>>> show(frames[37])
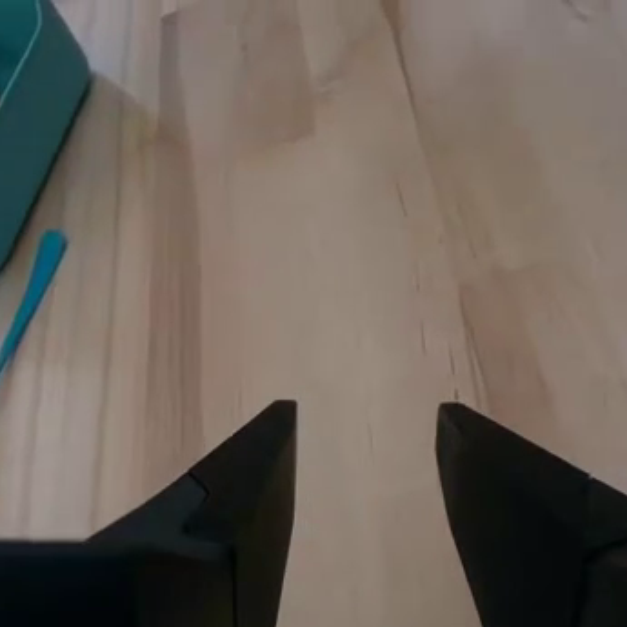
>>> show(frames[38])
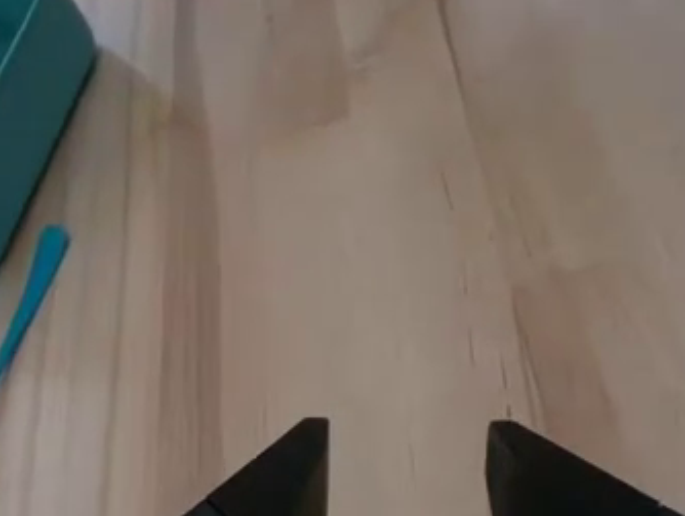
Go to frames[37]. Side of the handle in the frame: left.
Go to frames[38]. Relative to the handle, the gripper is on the right.
